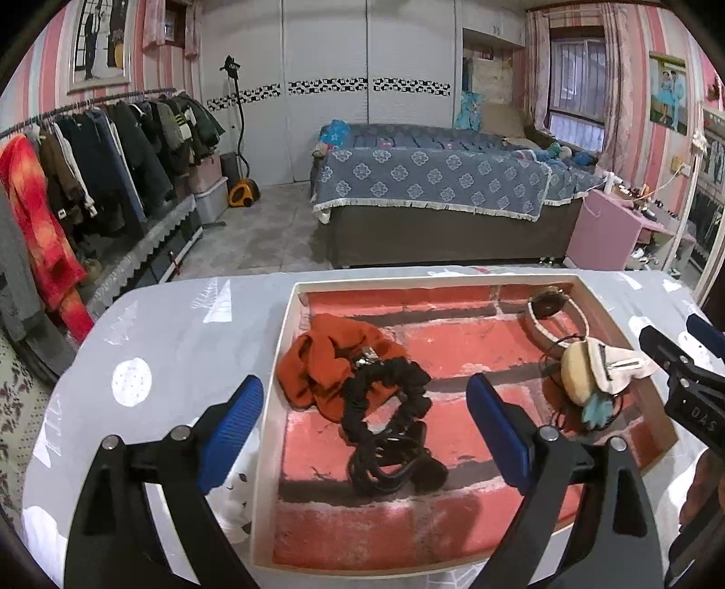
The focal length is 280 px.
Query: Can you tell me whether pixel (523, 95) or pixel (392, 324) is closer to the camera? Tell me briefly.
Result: Closer: pixel (392, 324)
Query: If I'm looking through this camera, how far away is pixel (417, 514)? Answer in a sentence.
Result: That's 0.4ft.
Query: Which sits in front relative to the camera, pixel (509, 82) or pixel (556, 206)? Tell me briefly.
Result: Pixel (556, 206).
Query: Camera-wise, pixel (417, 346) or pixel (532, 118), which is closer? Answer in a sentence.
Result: Pixel (417, 346) is the nearer one.
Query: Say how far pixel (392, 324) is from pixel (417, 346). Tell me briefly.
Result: Best guess: 0.1ft.
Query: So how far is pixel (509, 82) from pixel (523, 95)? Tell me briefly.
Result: 0.9ft or so.
